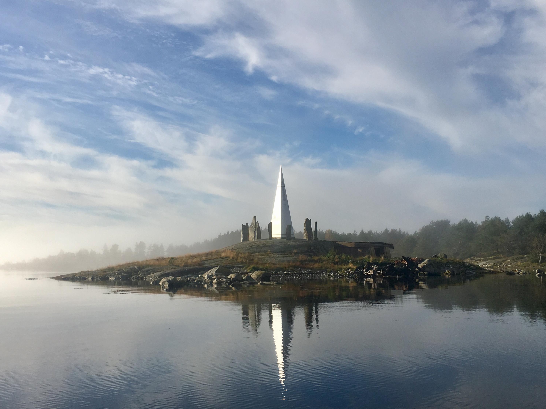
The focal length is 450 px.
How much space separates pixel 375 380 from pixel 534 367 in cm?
373

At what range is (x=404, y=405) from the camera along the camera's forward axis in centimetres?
766

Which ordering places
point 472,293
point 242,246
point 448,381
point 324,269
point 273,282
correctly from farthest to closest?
point 242,246
point 324,269
point 273,282
point 472,293
point 448,381

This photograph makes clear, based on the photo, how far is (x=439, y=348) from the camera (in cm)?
1173

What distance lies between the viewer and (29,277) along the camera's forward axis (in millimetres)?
68094

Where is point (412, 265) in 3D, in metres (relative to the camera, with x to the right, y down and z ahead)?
(15.60, 6.82, 49.37)

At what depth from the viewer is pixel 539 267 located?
6485cm

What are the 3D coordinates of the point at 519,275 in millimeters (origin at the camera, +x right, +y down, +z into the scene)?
(26918, 7833, 48027)

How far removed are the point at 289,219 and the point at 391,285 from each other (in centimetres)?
3061

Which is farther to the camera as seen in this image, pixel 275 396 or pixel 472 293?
pixel 472 293

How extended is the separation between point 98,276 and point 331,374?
170 feet

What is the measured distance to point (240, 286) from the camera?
113ft

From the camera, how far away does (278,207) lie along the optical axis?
2522 inches

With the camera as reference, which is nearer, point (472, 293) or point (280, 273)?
point (472, 293)

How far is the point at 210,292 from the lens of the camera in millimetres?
30088

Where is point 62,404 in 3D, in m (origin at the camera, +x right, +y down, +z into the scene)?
(-3.83, 3.67, 8.19)

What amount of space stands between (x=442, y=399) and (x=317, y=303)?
1412 centimetres

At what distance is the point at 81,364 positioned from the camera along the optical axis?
11.2 meters

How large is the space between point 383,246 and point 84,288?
40.7 m

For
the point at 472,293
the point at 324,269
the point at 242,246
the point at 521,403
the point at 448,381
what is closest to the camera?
the point at 521,403

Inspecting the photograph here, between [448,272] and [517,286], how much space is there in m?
16.7

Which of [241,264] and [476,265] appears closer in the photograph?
[241,264]

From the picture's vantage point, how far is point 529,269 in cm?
5907
